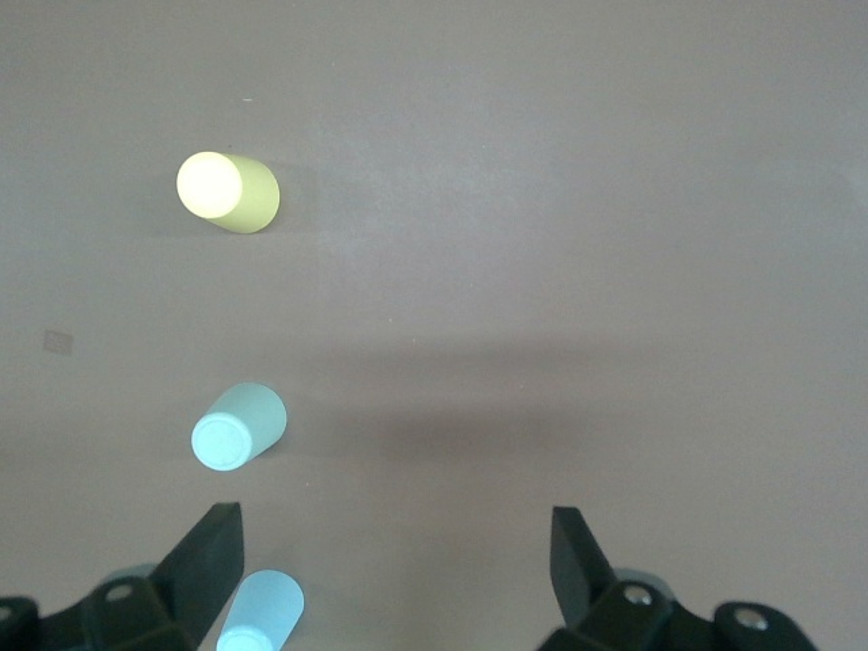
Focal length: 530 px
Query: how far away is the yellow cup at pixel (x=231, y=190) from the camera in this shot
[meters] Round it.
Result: Approximately 0.45 meters.
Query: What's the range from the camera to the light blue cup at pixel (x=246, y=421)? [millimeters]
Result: 491 millimeters.
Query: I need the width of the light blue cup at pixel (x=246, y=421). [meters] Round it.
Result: Somewhere near 0.07 meters.
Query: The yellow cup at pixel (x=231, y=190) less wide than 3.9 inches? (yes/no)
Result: yes
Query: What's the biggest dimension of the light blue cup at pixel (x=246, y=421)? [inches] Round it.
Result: Around 4 inches, longest side.
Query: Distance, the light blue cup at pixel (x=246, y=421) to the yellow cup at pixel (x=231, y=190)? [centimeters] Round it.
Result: That's roughly 21 centimeters.
